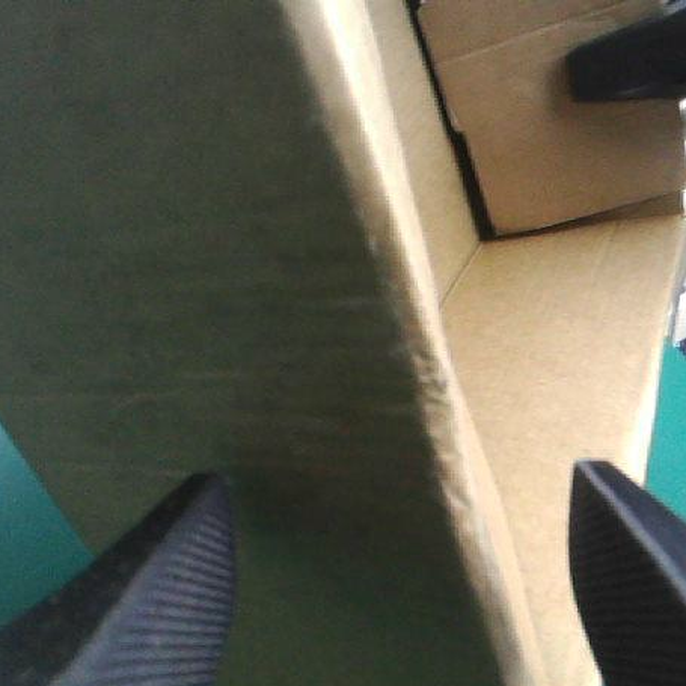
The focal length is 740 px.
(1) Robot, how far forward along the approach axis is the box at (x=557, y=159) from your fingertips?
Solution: 23.0 centimeters
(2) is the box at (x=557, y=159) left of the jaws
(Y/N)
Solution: N
